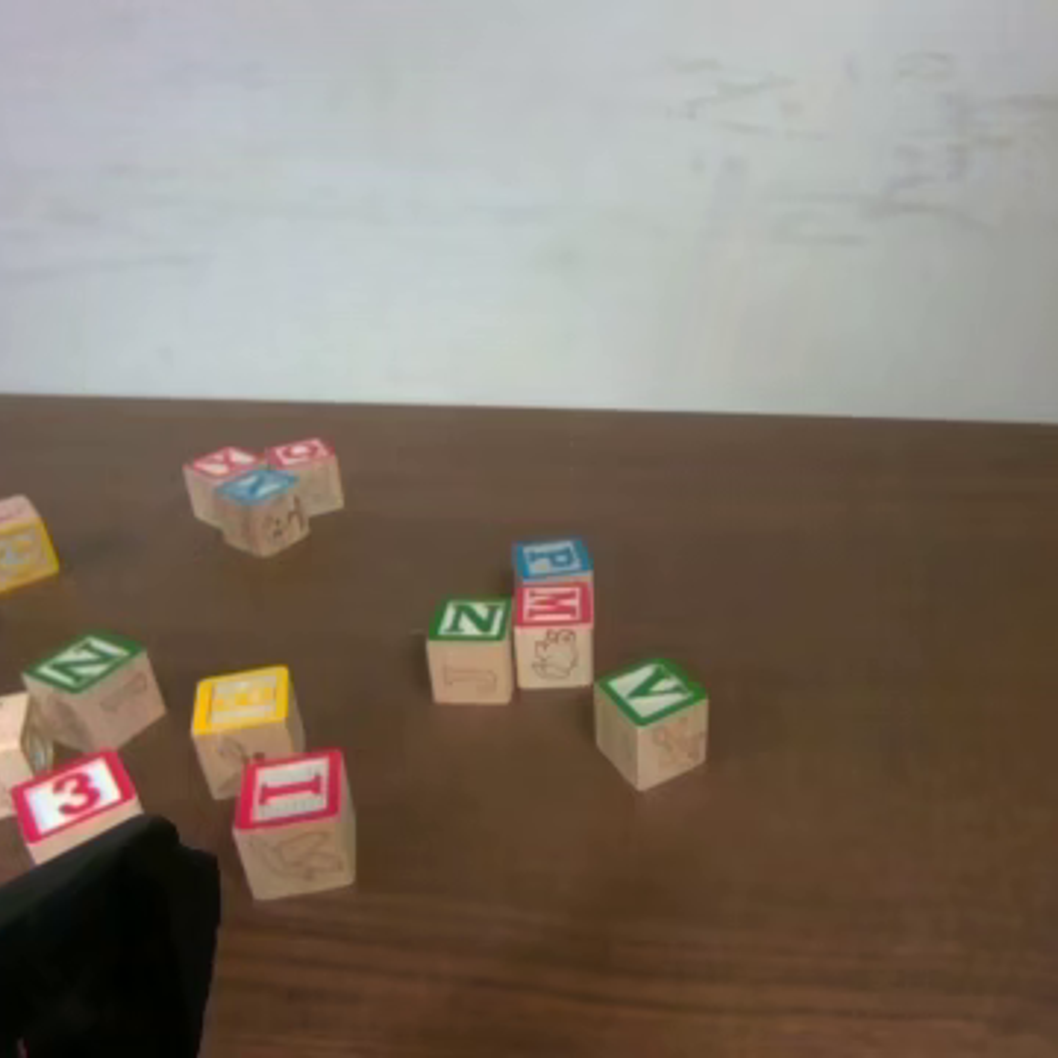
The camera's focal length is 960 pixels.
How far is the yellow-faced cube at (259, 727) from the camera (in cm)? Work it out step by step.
Real size ≈ 3.3 cm
Endpoints: (196, 742), (299, 719)
Size in the image = sqrt((299 - 196)^2 + (742 - 719)^2) = 106 px
Depth = focal length * real size / size in the image = 960 * 3.3 / 106 = 29.9 cm
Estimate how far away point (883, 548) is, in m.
0.48
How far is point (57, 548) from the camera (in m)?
0.47
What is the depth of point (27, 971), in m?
0.07
